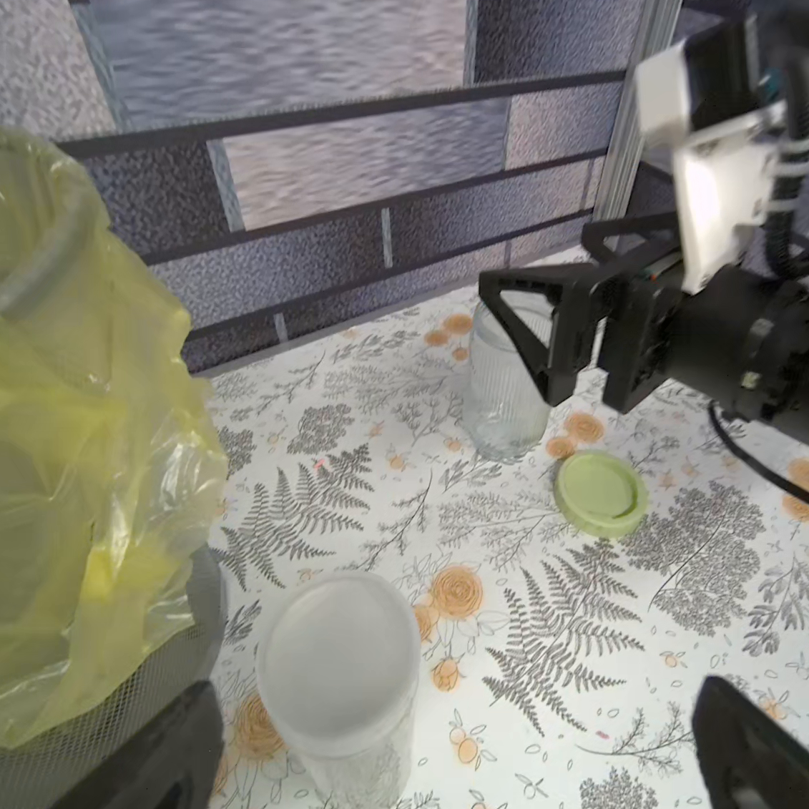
Question: Quick check: fingertips to the tall jar located at 503,405, along the approach axis, how far in centimetres? Tell me briefly.
Answer: 30.0 centimetres.

Question: teleop check: sideways distance from claw to the tall jar located at 503,405 in centimetres? Tell me briefly.
Answer: About 4.4 centimetres right.

Question: The gripper must shift which way to line up with the green lid located at 599,486, left or right? Tell me briefly.
Answer: Right for the green lid located at 599,486.

